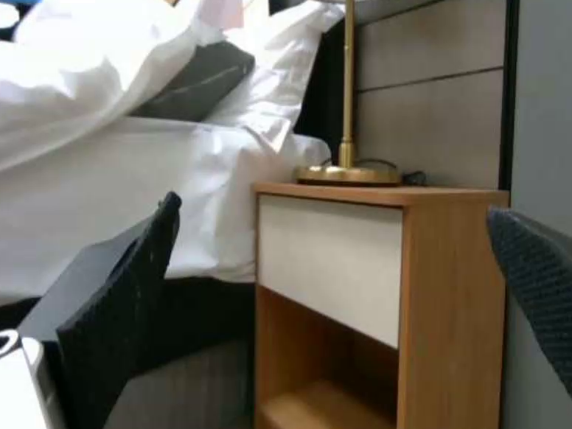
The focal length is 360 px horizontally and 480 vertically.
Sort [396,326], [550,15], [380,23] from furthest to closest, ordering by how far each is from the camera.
[380,23], [550,15], [396,326]

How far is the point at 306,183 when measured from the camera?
2.299 ft

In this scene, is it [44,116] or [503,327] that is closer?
[44,116]

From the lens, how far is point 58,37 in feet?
1.84

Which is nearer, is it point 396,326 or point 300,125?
point 396,326

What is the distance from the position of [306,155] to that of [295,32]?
23.0 centimetres

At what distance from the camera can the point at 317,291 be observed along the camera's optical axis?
1.960 feet

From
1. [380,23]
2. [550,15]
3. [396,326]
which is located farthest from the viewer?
[380,23]

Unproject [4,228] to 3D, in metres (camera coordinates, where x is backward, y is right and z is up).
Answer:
(-0.482, -0.362, -0.014)

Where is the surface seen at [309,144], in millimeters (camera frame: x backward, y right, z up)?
(-852, 56, 124)

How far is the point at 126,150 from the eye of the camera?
1.936 feet

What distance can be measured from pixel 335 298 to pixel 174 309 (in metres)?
0.30

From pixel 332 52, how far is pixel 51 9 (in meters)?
0.61

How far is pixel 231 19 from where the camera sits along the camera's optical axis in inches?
44.82

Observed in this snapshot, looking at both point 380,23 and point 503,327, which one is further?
point 380,23

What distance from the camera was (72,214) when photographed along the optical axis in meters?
0.54

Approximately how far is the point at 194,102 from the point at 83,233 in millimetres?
320

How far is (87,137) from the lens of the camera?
54.7 centimetres

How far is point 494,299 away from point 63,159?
704mm

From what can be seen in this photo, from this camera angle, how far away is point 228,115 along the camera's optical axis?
800mm

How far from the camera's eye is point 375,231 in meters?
0.49

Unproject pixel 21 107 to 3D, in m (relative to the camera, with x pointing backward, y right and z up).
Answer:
(-0.477, -0.337, 0.103)

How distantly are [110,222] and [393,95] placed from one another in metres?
0.64
